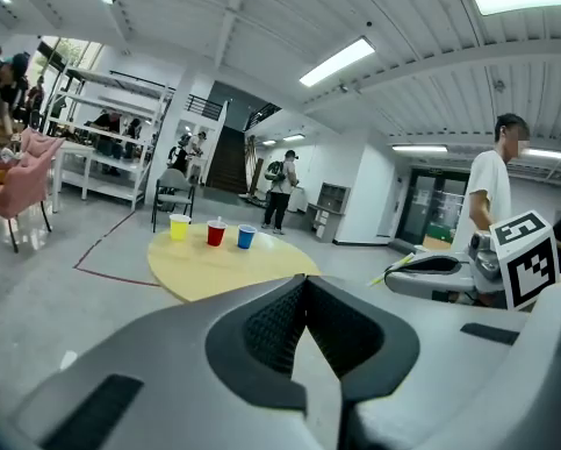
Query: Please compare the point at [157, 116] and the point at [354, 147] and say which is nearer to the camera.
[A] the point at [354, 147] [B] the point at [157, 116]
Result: [B]
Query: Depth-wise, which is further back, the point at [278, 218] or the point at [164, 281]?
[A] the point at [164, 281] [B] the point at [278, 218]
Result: [B]
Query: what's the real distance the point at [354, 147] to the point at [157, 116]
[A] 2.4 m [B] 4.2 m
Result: [B]
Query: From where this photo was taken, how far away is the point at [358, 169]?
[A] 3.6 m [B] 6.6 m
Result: [A]
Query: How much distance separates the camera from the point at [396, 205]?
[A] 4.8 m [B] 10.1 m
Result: [A]
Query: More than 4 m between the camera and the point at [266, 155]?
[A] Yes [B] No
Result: [A]
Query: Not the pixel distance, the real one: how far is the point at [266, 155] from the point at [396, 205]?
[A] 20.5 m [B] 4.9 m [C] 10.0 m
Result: [B]
